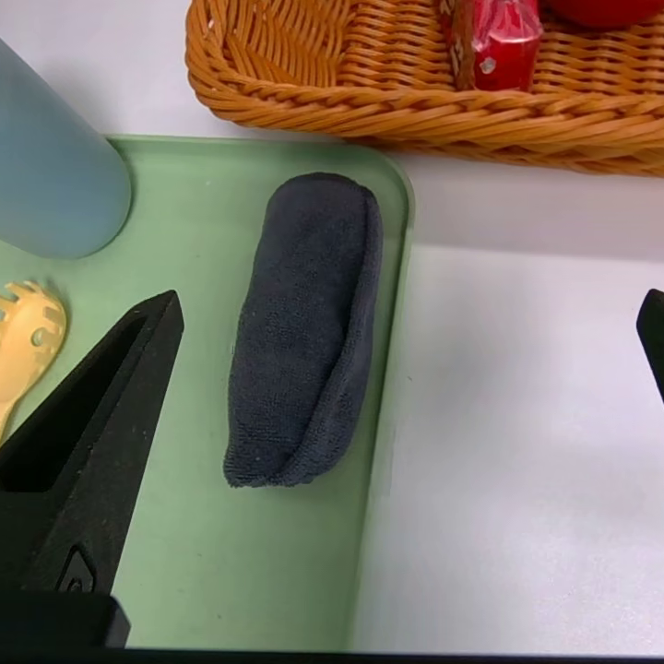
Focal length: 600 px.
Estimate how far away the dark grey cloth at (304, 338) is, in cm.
23.7
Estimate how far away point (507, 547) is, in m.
0.245
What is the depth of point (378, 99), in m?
0.202
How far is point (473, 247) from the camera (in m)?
0.282
